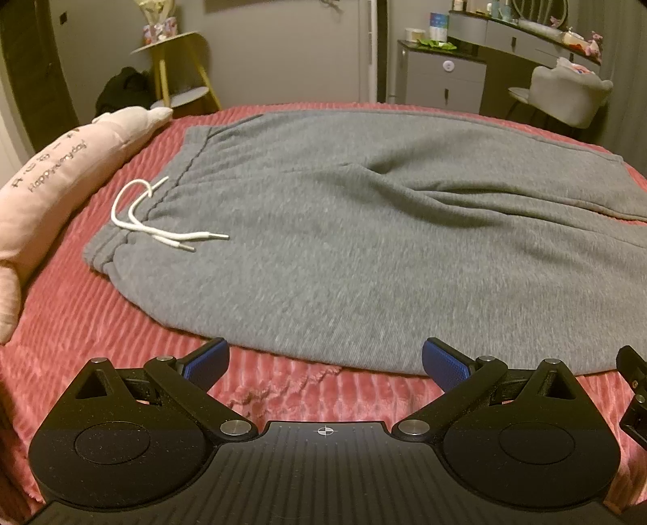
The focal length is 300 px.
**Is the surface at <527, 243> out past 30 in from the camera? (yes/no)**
no

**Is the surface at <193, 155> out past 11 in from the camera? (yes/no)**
yes

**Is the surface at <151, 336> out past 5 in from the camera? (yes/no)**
yes

